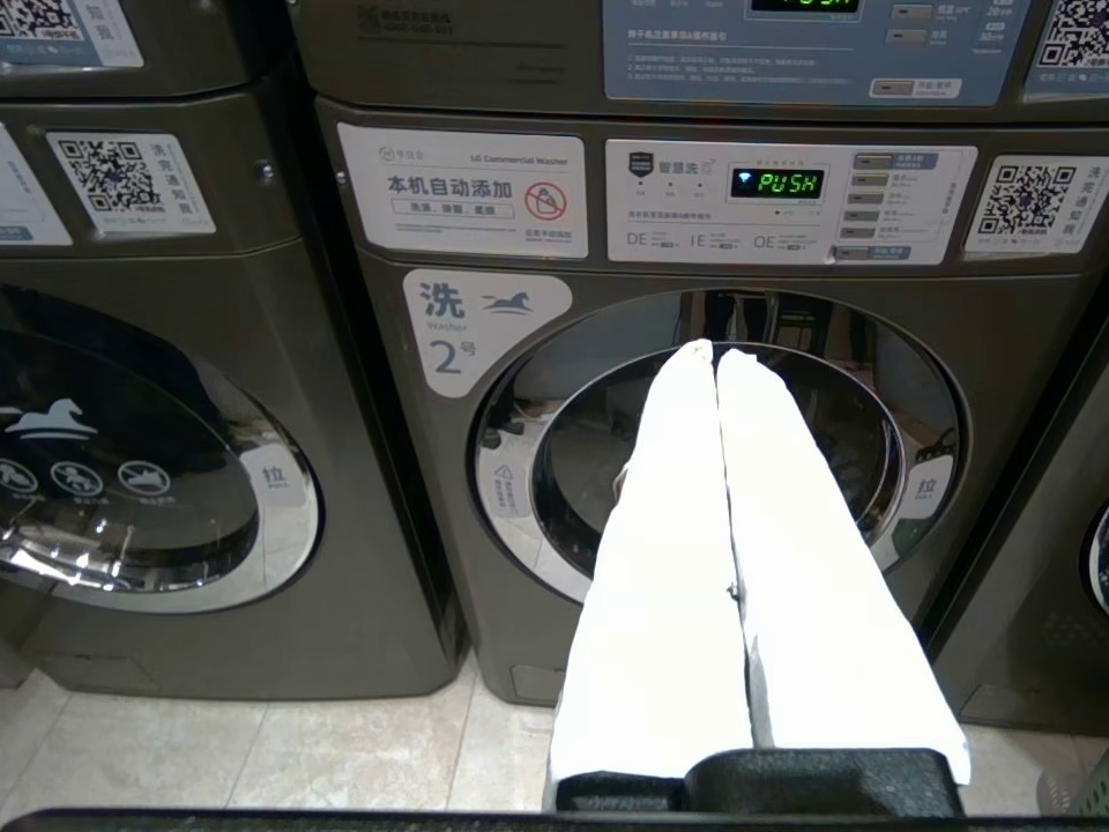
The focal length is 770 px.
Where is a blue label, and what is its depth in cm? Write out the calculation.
Pixel: (847, 53)
Endpoints: (604, 53), (1012, 53)
Apparent span = 1012 - 604 = 408 px
Actual span: about 27.8 cm
Distance = focal length * actual span / apparent span = 770 * 27.8 / 408 = 52.5 cm
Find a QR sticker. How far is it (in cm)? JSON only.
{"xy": [1088, 36], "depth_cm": 51.5}
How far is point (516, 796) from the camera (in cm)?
115.9
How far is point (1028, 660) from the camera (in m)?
1.08
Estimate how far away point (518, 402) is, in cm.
76.5
